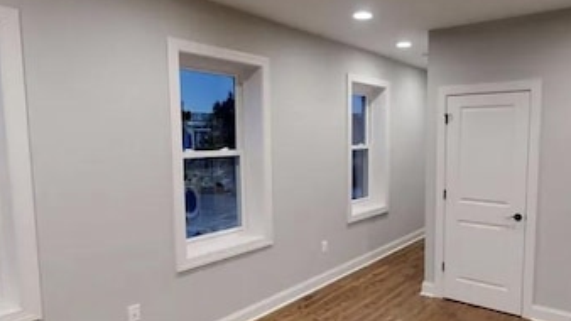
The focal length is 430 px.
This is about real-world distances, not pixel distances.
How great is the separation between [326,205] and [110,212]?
210 centimetres

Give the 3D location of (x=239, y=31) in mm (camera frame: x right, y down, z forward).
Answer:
(-314, -976, 3431)

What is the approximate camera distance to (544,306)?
313cm

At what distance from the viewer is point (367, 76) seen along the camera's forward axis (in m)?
4.75

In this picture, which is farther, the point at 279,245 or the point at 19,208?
the point at 279,245

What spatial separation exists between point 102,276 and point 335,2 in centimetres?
232

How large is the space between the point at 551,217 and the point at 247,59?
105 inches

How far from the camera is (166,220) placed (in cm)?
304

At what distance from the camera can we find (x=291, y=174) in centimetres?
391

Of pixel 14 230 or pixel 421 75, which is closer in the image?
pixel 14 230

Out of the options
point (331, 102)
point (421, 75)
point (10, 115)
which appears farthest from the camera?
point (421, 75)

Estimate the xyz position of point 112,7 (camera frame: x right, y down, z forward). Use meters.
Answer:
(-0.96, -0.88, 2.75)

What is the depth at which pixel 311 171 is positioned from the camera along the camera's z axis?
4.11 meters

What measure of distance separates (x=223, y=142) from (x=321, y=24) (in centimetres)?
130

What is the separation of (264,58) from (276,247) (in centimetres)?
159

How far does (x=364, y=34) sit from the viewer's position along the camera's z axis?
402 cm

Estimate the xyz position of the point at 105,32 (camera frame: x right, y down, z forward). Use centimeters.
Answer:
(-98, -72, 272)

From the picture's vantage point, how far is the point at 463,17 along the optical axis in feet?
10.9

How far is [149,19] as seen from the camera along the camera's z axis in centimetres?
292

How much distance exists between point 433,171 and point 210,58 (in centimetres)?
212

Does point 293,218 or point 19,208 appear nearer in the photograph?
point 19,208

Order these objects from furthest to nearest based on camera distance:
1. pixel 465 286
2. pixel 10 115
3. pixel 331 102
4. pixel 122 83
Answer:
pixel 331 102 → pixel 465 286 → pixel 122 83 → pixel 10 115

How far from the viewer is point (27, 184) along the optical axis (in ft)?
7.96
